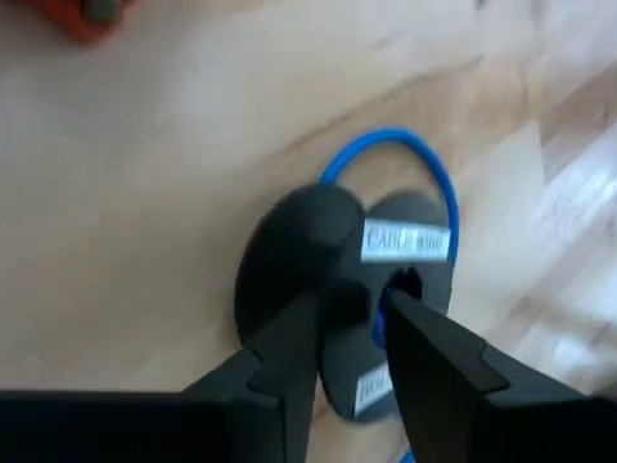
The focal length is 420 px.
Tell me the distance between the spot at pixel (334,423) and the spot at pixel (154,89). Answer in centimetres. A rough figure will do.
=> About 15 cm.
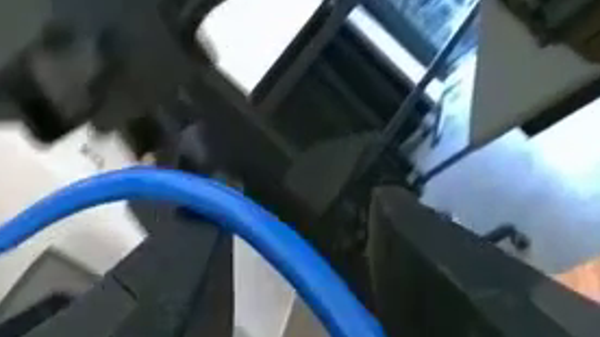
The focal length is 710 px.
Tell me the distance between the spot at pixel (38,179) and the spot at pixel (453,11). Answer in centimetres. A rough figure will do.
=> About 208 cm.
